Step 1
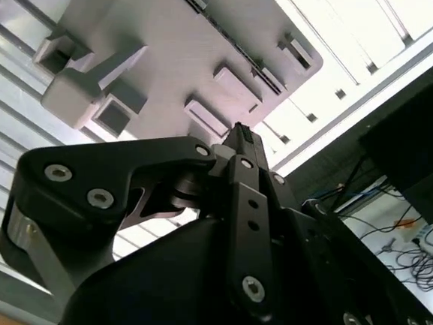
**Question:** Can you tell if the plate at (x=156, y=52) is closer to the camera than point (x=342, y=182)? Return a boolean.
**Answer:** true

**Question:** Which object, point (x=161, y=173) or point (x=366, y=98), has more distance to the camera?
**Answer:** point (x=366, y=98)

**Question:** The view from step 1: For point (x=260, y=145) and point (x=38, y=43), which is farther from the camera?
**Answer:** point (x=38, y=43)

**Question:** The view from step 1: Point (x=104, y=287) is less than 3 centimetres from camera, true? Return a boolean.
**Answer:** false

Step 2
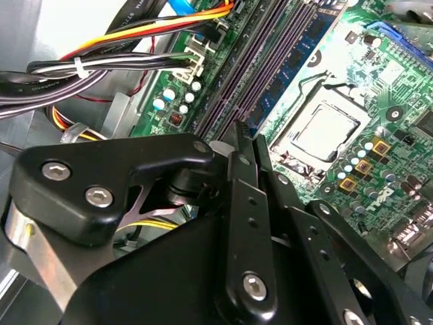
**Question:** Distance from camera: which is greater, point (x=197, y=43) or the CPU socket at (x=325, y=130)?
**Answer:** the CPU socket at (x=325, y=130)

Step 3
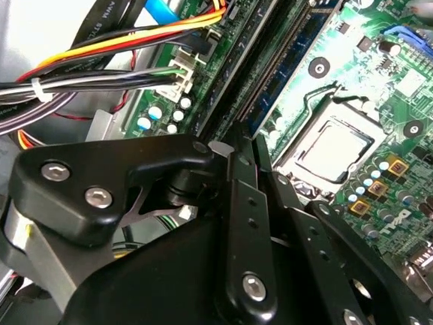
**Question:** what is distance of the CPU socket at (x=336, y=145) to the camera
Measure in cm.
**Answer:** around 18.2 centimetres

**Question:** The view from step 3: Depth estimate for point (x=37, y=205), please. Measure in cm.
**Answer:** around 6.7 centimetres

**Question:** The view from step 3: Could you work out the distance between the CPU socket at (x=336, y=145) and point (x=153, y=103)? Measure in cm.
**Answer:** around 11.4 centimetres

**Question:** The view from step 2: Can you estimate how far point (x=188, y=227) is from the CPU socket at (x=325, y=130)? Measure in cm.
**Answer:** around 15.8 centimetres

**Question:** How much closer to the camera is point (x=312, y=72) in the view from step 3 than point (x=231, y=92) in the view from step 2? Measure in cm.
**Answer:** 3.2 centimetres

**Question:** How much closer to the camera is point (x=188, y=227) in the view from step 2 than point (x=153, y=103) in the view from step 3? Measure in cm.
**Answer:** 9.0 centimetres

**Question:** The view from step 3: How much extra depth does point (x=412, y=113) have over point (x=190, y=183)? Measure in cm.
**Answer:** around 6.8 centimetres

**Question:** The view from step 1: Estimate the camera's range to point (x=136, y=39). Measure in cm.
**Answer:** around 29.5 centimetres

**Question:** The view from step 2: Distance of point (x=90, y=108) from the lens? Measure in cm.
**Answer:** around 22.2 centimetres

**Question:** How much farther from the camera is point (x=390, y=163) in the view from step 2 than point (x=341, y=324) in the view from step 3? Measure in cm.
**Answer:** 16.5 centimetres

